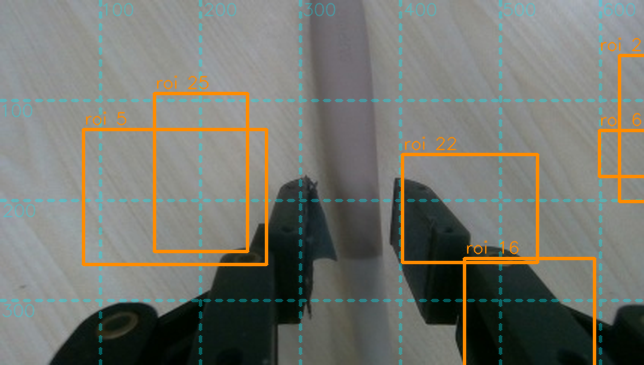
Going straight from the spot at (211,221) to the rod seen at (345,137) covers 6 cm.
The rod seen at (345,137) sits 13 cm from the camera.
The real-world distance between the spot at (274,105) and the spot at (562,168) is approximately 13 cm.
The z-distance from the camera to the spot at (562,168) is 15 cm.
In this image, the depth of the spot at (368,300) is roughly 13 cm.
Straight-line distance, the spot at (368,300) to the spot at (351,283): 1 cm.
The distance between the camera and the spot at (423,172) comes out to 14 cm.
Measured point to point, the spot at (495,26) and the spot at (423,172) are 8 cm apart.
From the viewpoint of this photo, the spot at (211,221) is 13 cm away.
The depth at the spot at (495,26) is 15 cm.
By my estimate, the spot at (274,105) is 14 cm from the camera.
